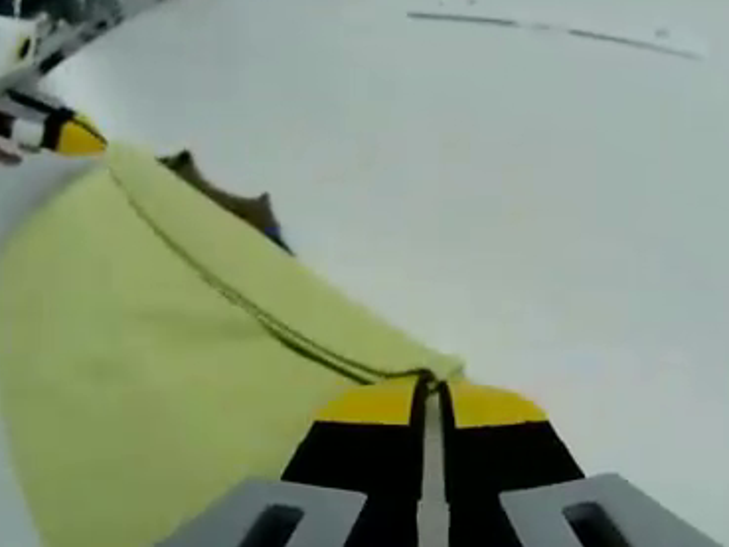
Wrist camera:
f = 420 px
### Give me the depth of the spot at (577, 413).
The z-distance from the camera to the spot at (577, 413) is 11.8 cm.

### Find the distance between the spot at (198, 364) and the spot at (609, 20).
Going straight from the spot at (198, 364) to the spot at (609, 20) covers 40.2 cm.

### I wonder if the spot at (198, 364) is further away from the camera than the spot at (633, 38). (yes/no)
no

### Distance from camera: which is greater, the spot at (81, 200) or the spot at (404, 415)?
Of the spot at (81, 200) and the spot at (404, 415), the one farther from the camera is the spot at (81, 200).

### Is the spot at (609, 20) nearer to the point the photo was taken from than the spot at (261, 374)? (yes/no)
no

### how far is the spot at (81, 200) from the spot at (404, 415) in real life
The 3D distance between the spot at (404, 415) and the spot at (81, 200) comes to 33.7 cm.

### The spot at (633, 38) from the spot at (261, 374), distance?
The distance from the spot at (633, 38) to the spot at (261, 374) is 35.1 cm.

